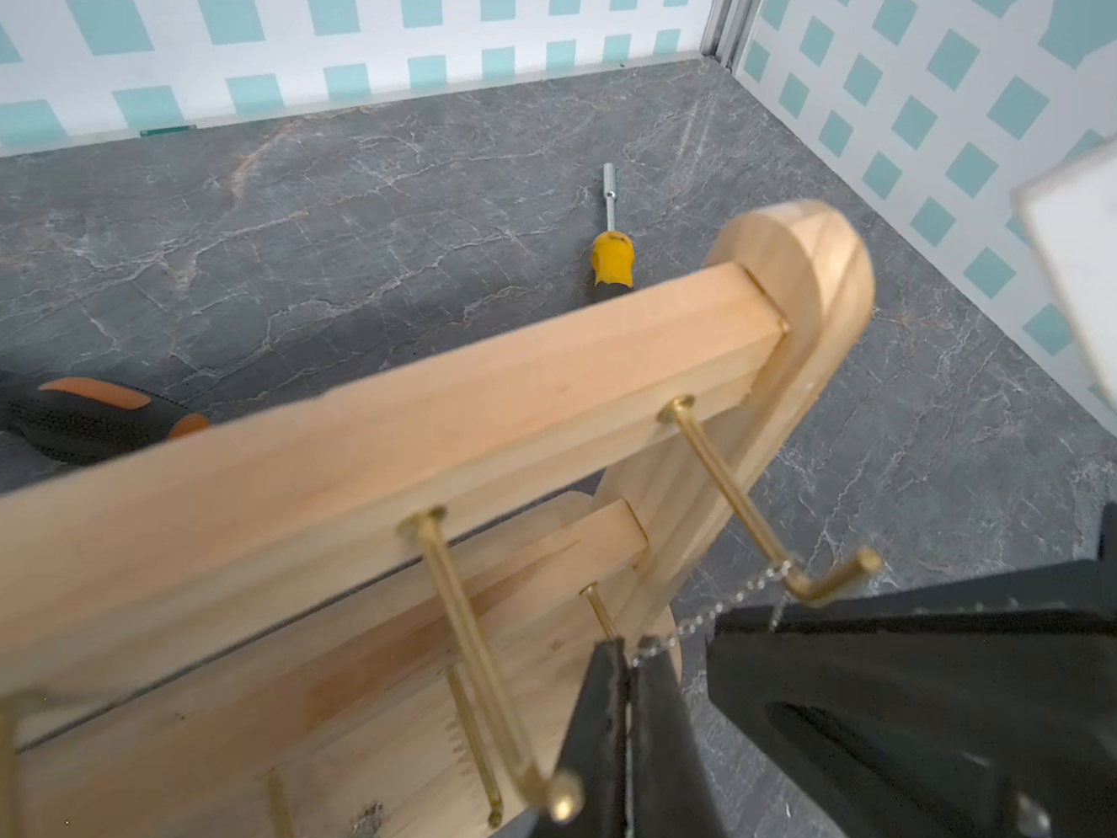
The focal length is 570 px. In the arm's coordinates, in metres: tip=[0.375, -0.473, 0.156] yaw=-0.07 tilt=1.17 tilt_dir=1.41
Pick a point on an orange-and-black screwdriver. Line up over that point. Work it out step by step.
Orange-and-black screwdriver: at (49, 415)
Going straight down, the gripper lands at: (549, 776)
Error right in the image: about -0.195 m
Error up in the image: about 0.098 m
Image right, in the arm's axes = (cos(yaw), sin(yaw)) = (cos(-0.07), sin(-0.07)) = (0.998, -0.070)
Image up, in the arm's axes = (-sin(yaw), cos(yaw)) = (0.070, 0.998)
Move = error right * image right + error up * image up = -0.195 * (0.998, -0.070) + 0.098 * (0.070, 0.998) = (-0.188, 0.111) m
New position = tip + move = (0.375, -0.473) + (-0.188, 0.111) = (0.187, -0.362) m
Distance to move = sqrt((-0.188)^2 + 0.111^2) = 0.218 m
Lined up before the move (within 0.02 m)? 0.218 >= 0.02, so no
